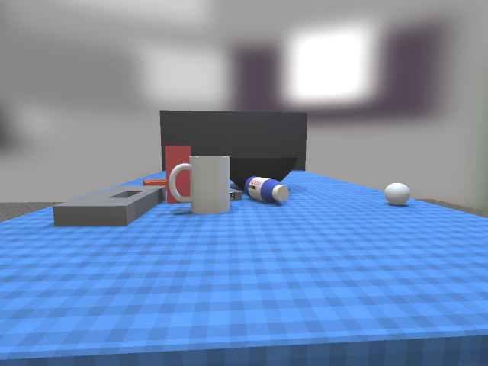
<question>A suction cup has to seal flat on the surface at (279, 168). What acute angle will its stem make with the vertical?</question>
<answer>58°.</answer>
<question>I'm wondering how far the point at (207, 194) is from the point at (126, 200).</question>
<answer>12.0 centimeters.</answer>
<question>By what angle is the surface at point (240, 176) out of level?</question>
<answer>49°.</answer>
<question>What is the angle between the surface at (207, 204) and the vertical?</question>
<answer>0°.</answer>
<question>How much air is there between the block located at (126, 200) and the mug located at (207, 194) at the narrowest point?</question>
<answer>4.5 centimeters.</answer>
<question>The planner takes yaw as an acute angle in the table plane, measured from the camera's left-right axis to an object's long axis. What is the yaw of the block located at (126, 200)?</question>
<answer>88°.</answer>
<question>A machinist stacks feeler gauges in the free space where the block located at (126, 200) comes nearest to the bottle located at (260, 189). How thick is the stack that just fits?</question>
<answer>16.7 centimeters.</answer>
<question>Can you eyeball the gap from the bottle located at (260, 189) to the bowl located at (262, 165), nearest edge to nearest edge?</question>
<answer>2.7 centimeters.</answer>
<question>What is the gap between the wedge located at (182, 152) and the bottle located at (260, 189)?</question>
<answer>11.3 centimeters.</answer>
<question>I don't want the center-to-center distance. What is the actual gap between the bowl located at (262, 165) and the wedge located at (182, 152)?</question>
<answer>10.9 centimeters.</answer>
